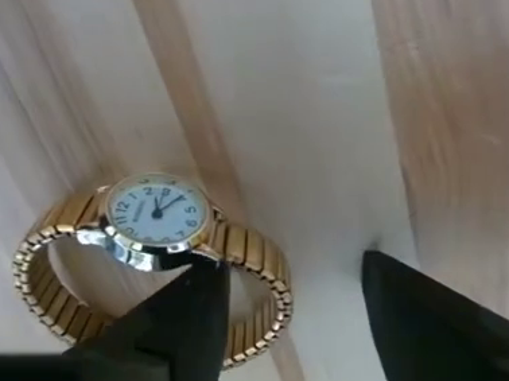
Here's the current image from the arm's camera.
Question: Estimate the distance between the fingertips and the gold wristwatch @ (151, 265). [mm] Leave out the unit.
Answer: 40

